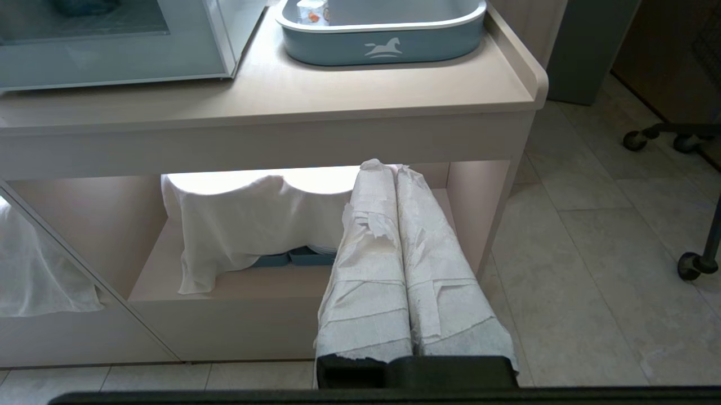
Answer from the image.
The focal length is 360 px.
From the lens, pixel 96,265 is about 760 mm away.
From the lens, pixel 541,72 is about 449 mm away.
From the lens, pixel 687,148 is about 1658 mm away.
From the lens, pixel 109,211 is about 797 mm away.
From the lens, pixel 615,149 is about 1710 mm away.
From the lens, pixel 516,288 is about 1233 mm away.
